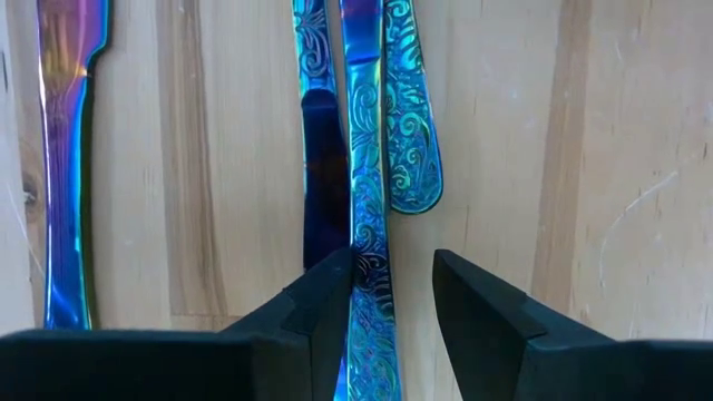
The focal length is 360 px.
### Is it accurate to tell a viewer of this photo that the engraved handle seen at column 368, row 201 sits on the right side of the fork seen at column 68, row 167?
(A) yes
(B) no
(A)

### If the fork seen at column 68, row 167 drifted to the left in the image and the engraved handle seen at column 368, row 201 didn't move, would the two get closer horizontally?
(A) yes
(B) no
(B)

